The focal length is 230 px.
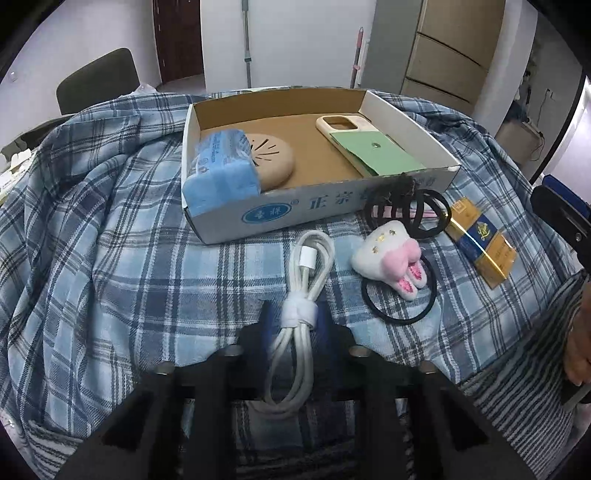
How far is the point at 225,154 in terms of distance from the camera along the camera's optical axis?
4.54 inches

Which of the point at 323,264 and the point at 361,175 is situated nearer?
the point at 323,264

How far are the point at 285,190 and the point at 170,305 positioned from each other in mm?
101

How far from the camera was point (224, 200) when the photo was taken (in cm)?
11.7

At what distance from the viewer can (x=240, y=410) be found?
3.80 inches

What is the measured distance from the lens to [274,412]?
9.3 centimetres

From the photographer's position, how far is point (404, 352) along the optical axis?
0.115 metres

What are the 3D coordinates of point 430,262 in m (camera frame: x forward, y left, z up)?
(0.153, -0.104, -0.010)

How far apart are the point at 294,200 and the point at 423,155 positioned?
0.180 m

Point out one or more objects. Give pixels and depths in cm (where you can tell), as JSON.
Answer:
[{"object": "plaid cloth", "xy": [111, 240], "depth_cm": 14.3}, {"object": "black hair tie", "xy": [399, 303]}, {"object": "cardboard box", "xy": [281, 212], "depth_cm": 14.3}]

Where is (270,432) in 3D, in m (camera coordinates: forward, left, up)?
(0.090, 0.013, -0.096)

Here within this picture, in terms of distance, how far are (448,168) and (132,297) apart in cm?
27.5

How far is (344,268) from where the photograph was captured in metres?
0.148

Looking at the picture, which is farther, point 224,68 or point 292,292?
point 224,68

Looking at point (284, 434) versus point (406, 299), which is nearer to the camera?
point (284, 434)

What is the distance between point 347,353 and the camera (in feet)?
0.246

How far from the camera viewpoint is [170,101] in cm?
21.5

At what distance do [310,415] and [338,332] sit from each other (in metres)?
0.055
